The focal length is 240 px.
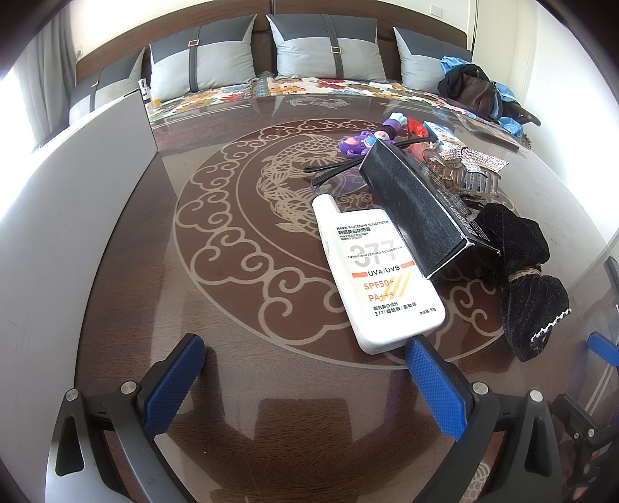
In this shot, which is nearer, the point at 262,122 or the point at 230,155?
the point at 230,155

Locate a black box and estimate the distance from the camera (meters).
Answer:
(418, 209), 0.114 meters

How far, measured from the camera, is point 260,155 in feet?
0.738

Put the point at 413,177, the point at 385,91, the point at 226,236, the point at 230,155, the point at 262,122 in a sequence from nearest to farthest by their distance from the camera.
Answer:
the point at 413,177
the point at 226,236
the point at 230,155
the point at 262,122
the point at 385,91

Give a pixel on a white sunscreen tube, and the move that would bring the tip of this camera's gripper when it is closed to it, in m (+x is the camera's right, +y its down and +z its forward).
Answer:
(371, 267), offset (0.036, -0.036, -0.008)

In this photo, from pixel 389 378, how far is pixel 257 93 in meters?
0.879

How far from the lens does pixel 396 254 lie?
126 mm

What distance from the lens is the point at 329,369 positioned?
0.352ft

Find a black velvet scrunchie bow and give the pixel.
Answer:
[530, 286]

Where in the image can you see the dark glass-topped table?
(240, 383)

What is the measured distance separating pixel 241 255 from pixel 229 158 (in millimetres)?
138

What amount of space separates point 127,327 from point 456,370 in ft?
0.571

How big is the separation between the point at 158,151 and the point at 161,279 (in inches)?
9.34

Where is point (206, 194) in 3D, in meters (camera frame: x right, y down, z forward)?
(-0.084, -0.064, 0.187)

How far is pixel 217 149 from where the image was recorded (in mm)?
241

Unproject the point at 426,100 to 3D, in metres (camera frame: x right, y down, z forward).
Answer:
(0.534, -0.736, 0.747)

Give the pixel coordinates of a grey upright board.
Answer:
[77, 217]

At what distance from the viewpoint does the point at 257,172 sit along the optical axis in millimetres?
204

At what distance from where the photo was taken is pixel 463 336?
0.114m

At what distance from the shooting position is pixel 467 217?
11.1cm

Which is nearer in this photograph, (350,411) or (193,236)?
(350,411)

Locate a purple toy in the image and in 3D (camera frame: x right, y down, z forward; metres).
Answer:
[364, 141], at (0.060, -0.126, 0.207)

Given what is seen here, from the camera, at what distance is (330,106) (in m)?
0.341
